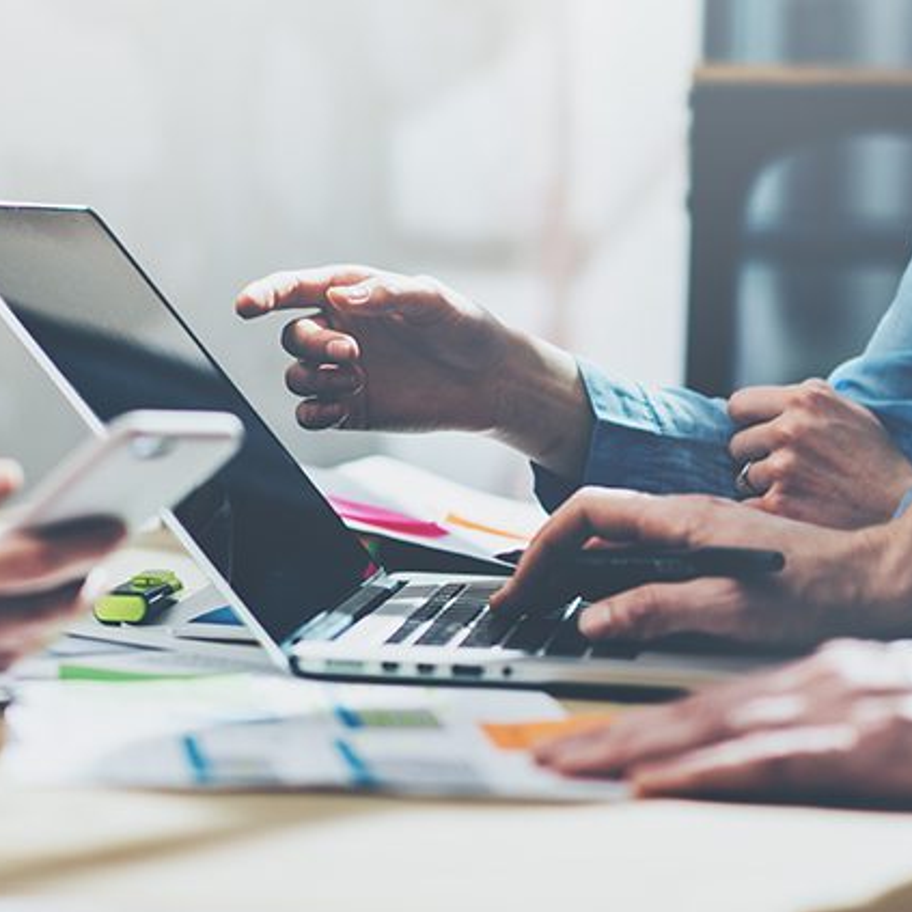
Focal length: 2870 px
Operator: Is the laptop keyboard more distant from the camera than 60 cm? Reply YES or NO.
Robot: YES
Operator: Is the white smartphone in excess of 50 cm from the lens? Reply YES or NO.
Robot: YES
Operator: Is the laptop less than 50 cm from the camera? Reply YES or NO.
Robot: NO
